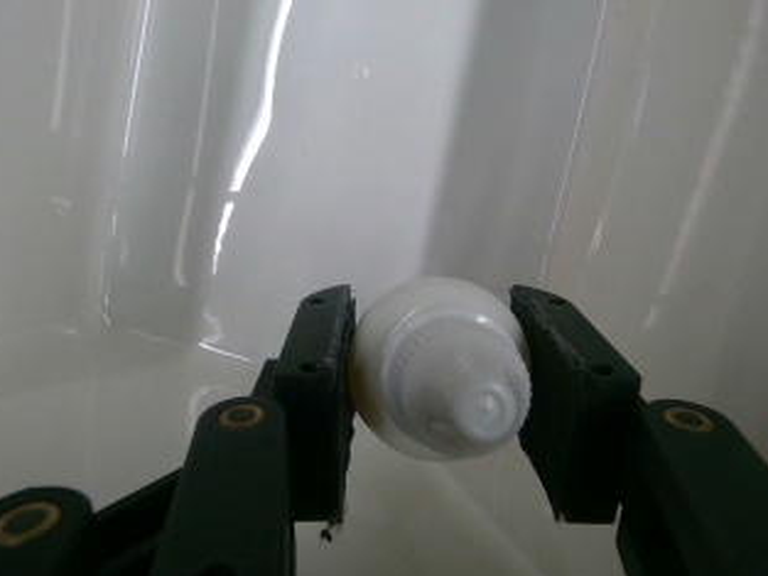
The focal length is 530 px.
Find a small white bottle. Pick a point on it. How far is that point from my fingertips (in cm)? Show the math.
Where the fingertips would meet: pixel (430, 329), depth: about 11.4 cm
Small white bottle: pixel (437, 361), depth: about 8.2 cm
Ahead = object depth - fingertip depth = 8.2 - 11.4 = -3.2 cm
Right of the fingertips: about -0.1 cm
Down from the fingertips: about 0.3 cm
Total distance = sqrt(ahead^2 + right^2 + down^2) = sqrt((-3.2)^2 + (-0.1)^2 + 0.3^2) = 3.2 cm
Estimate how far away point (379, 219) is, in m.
0.184
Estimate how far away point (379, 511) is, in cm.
19.3
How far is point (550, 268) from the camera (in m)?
0.183
